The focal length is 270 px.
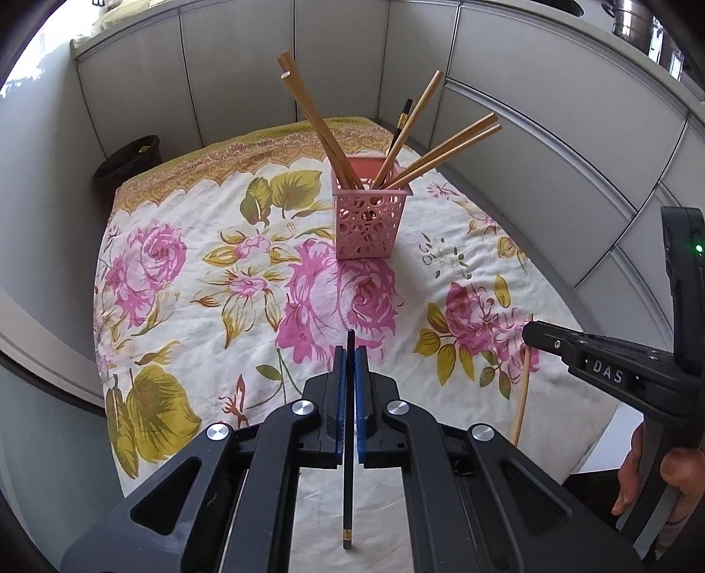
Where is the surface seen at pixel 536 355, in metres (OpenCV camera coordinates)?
(0.213, 0.078, 0.257)

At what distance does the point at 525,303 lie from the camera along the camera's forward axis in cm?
29.6

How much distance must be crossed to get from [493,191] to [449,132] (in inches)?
10.49

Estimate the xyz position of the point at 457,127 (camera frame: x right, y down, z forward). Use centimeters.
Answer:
(36.2, -55.3, 76.7)

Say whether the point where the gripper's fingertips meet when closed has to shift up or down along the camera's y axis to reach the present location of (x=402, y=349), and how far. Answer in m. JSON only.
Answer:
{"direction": "down", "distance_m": 0.026}

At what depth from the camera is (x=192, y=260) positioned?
0.305 m

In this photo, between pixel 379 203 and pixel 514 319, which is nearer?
pixel 379 203

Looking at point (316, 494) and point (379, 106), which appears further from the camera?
point (379, 106)

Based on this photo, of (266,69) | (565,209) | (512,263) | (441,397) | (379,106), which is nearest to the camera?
(441,397)

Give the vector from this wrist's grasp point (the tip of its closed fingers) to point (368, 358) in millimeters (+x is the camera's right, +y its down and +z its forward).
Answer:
(16, 32, 125)

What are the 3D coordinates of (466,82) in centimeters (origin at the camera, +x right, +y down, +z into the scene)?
(36.5, -65.7, 62.5)

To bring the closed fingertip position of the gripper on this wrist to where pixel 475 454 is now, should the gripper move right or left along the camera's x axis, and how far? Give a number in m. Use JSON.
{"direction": "right", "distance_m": 0.033}

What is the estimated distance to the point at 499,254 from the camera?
0.341 m

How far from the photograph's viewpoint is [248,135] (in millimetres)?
474

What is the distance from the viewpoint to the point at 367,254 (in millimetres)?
319

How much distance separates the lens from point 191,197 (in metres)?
0.369

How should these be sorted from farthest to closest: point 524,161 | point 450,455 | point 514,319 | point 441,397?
1. point 524,161
2. point 514,319
3. point 441,397
4. point 450,455

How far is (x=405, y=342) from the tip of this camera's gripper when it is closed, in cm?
14.6

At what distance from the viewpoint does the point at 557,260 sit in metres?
0.631

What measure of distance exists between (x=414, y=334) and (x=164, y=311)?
0.933ft

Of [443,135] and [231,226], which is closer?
[231,226]

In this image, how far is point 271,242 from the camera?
33.1 centimetres

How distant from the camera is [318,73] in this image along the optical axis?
82.7cm

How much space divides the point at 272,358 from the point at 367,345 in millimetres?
93

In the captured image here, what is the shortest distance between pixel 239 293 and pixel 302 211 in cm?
15.0

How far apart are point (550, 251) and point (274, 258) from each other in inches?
29.93

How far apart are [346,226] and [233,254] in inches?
5.85
